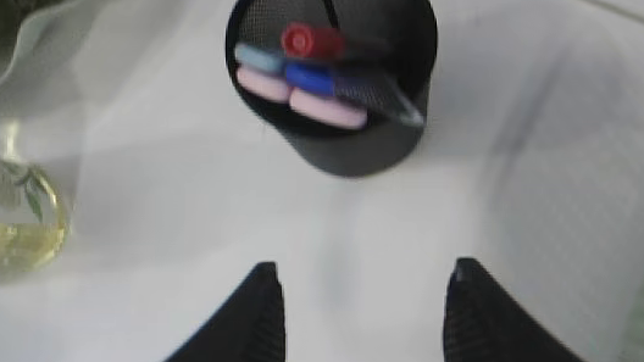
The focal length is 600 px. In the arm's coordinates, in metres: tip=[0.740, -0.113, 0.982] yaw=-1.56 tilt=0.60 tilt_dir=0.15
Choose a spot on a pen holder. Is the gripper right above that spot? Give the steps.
Pen holder: at (334, 66)
Where the gripper would land: (391, 261)
Offset right in the image ≈ -0.016 m
Offset up in the image ≈ 0.072 m
Image right, in the arm's axes = (cos(yaw), sin(yaw)) = (cos(-1.56), sin(-1.56)) = (0.011, -1.000)
Image up, in the arm's axes = (-sin(yaw), cos(yaw)) = (1.000, 0.011)
Move = offset right × image right + offset up × image up = -0.016 × (0.011, -1.000) + 0.072 × (1.000, 0.011) = (0.072, 0.017) m
Target = tip + move = (0.740, -0.113) + (0.072, 0.017) = (0.812, -0.096) m
Distance to move = √(0.072² + 0.017²) = 0.074 m
Lined up (within 0.02 m)? 0.074 ≥ 0.02, so no
